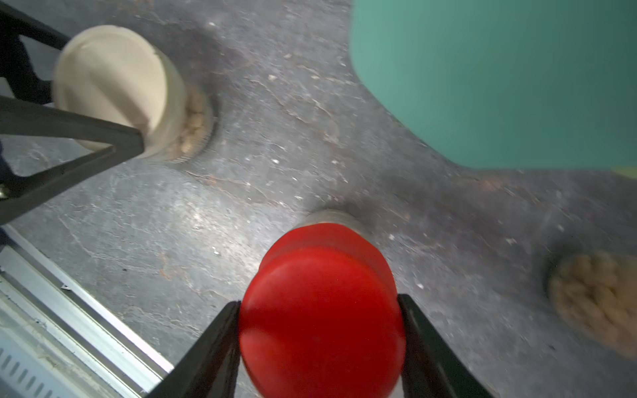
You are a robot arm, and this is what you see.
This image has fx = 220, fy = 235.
[request] Give me the depth of the point at <191, 251>.
[A] 5.1cm
[B] 8.3cm
[C] 22.6cm
[D] 13.7cm
[reply] C
[request] Say the depth of the point at <393, 329>.
[A] 7.6cm
[B] 13.6cm
[reply] A
[request] Give me the range from the camera to the point at <416, 245>.
[A] 41.4cm
[B] 6.1cm
[C] 11.5cm
[D] 21.8cm
[reply] D
[request] How far apart are the point at <529, 92> and the point at <393, 329> in real space, point to point?
[A] 11.7cm
[B] 6.1cm
[C] 22.2cm
[reply] A
[request] From where this photo was taken, how far away is the point at <92, 350>?
[A] 44.3cm
[B] 23.3cm
[reply] B
